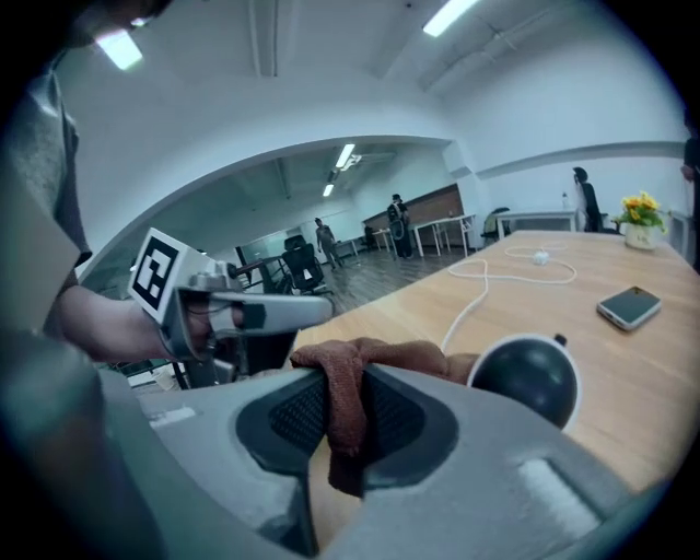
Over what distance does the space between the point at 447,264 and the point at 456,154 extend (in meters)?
2.05

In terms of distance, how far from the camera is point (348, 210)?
206.98 inches

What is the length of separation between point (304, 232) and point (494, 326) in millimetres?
5453

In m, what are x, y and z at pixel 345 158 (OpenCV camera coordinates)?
(-0.157, -2.995, 3.461)

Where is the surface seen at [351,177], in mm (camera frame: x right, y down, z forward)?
(3, -3525, 5073)

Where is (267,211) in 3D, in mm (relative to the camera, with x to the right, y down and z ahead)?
(-2756, -2287, 4837)

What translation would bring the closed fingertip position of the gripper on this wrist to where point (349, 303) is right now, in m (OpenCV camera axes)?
(-0.024, 0.281, 2.348)

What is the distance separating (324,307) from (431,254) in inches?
161.51

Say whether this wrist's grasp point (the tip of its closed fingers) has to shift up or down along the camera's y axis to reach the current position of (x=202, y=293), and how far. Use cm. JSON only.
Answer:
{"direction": "up", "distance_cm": 4.3}

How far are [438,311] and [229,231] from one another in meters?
6.25

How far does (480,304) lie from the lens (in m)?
0.27

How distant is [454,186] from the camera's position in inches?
111.98

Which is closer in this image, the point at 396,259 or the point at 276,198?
the point at 396,259

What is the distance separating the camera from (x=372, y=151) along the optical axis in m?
3.67

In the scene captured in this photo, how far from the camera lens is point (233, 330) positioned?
10.7 centimetres

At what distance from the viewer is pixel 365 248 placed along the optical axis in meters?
5.46

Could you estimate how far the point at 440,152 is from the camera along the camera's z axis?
2.72 meters

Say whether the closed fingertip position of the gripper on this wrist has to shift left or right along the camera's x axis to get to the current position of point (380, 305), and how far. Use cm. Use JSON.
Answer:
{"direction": "right", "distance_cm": 8.0}

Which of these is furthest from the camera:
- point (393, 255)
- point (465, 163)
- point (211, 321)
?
point (393, 255)

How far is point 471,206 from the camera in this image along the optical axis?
8.580 feet

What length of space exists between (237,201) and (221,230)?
1.08 meters

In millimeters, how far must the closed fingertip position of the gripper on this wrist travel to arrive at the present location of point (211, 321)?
104

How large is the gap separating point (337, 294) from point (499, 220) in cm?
273.5

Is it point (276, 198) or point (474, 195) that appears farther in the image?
point (276, 198)

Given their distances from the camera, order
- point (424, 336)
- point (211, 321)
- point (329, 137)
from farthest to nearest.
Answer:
point (329, 137), point (424, 336), point (211, 321)

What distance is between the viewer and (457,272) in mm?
446

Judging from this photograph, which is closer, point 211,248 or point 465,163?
point 465,163
